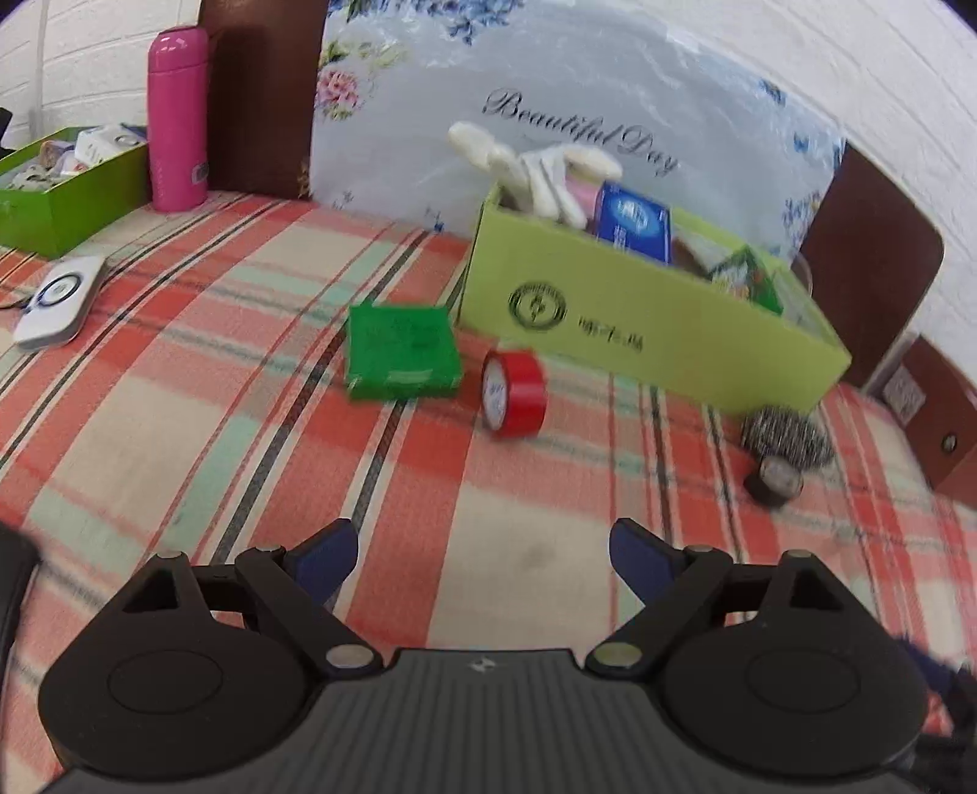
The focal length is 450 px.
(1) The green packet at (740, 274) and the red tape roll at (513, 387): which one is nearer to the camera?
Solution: red tape roll
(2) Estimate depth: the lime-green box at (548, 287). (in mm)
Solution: 263
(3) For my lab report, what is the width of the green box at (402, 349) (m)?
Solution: 0.060
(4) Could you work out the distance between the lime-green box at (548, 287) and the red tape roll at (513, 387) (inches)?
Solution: 3.3
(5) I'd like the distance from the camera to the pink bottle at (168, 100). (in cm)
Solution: 26.6
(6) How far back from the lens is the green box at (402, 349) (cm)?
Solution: 24.2
